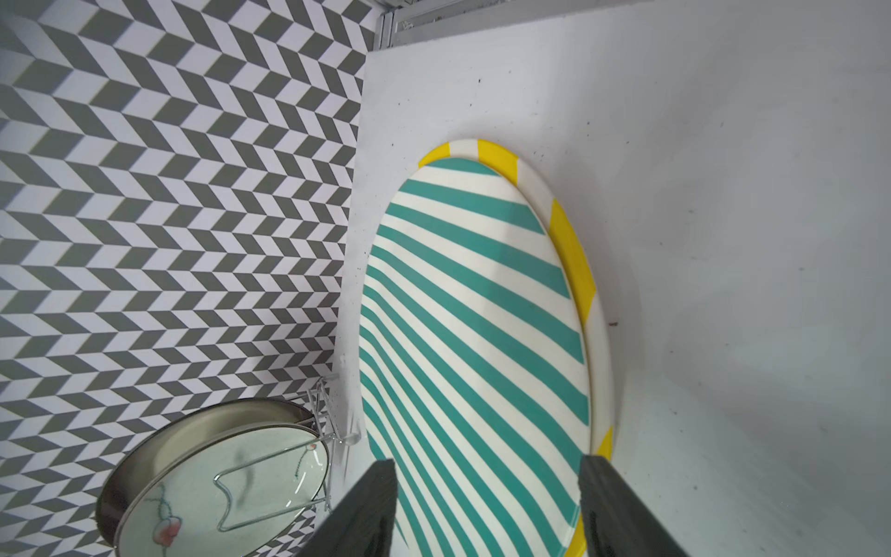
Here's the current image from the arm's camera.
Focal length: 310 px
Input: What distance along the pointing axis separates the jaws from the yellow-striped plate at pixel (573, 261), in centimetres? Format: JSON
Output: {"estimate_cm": 5.2}
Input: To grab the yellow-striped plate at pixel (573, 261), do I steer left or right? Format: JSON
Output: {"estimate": "right"}
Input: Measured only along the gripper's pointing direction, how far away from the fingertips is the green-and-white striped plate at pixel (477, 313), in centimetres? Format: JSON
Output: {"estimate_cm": 8.1}
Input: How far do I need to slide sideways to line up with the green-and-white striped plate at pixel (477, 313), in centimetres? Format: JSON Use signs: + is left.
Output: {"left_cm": -0.6}
